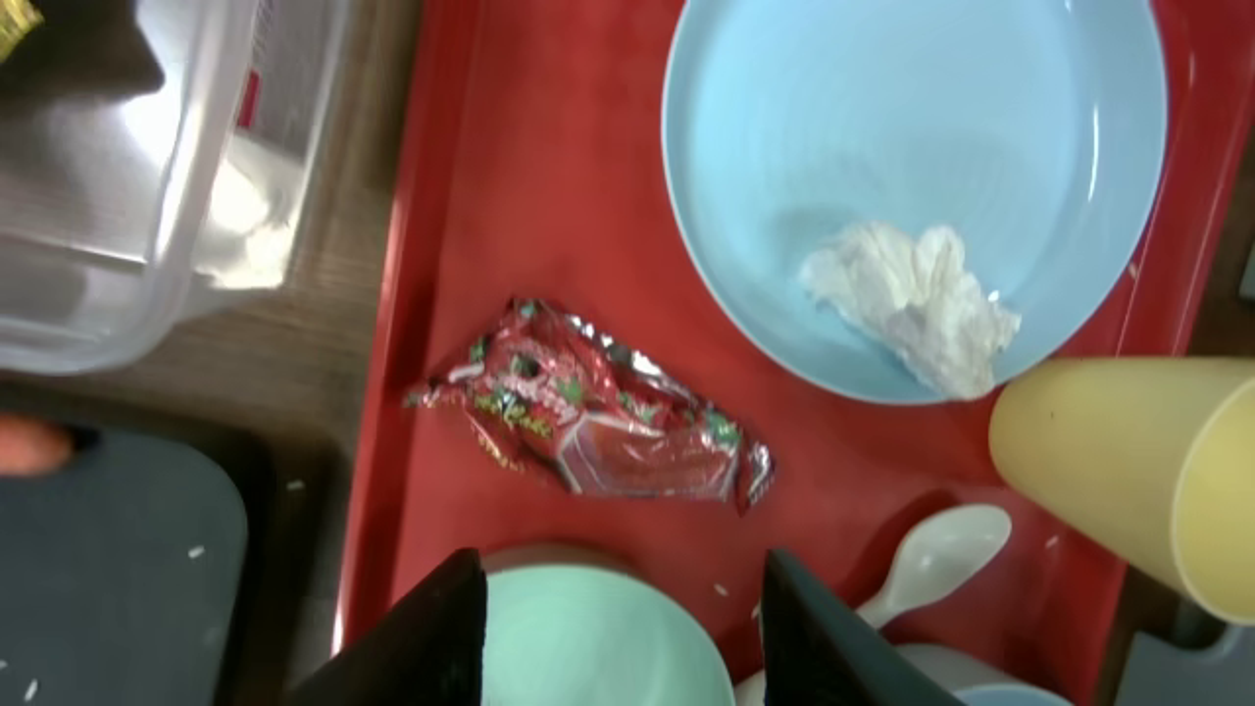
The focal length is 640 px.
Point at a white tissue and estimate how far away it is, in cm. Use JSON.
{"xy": [895, 283], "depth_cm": 20.5}
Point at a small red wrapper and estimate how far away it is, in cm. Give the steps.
Pixel: (585, 420)
Endpoints: (563, 486), (641, 354)
Span in the image = √((641 − 563)² + (486 − 354)²) = 153 px
Actual span ≈ 5.3 cm
Distance from the camera = focal length × actual span ÷ span in the image = 640 × 5.3 ÷ 153 = 22.2 cm
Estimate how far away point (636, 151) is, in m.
0.220
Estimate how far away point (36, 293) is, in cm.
19.9
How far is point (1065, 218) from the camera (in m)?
0.242
